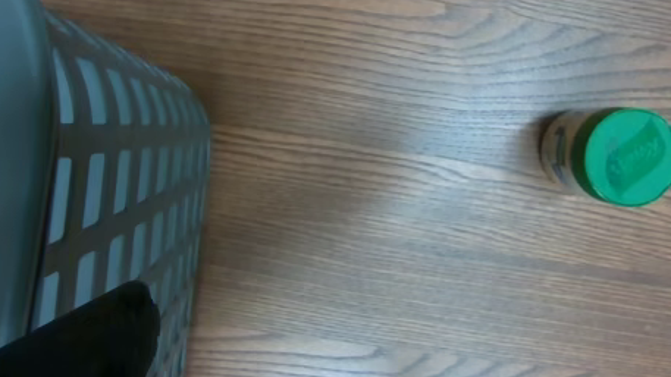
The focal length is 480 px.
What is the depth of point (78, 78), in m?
0.156
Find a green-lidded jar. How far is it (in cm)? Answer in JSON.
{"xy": [611, 150], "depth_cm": 30.8}
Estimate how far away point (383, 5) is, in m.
0.378
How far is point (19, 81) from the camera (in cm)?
10.4
